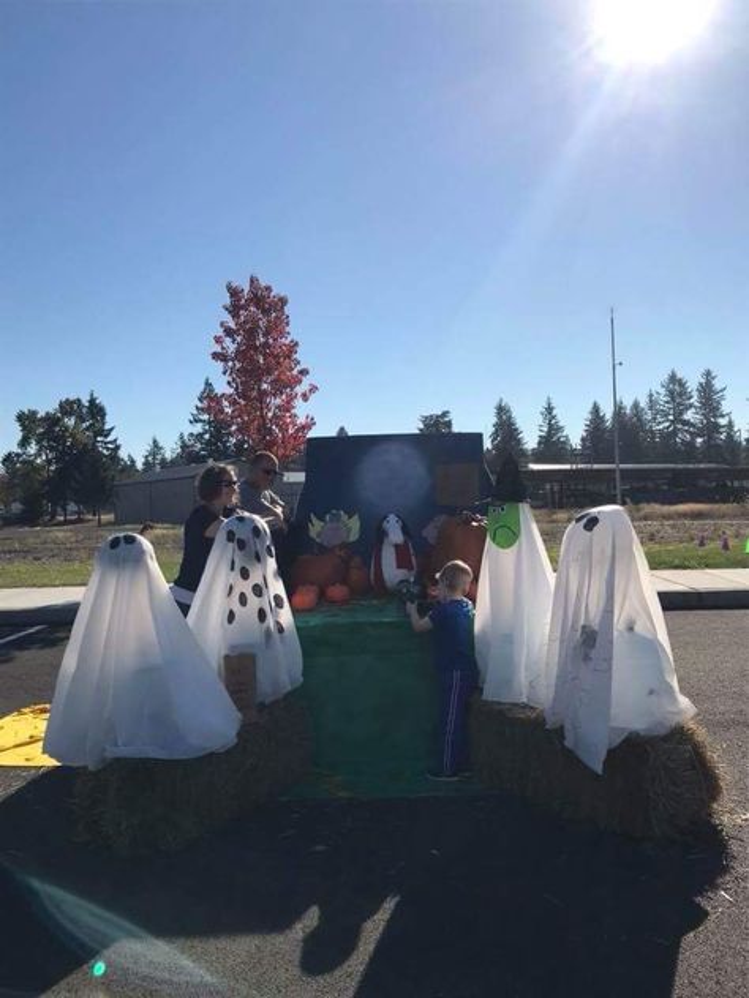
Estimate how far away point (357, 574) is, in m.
6.387
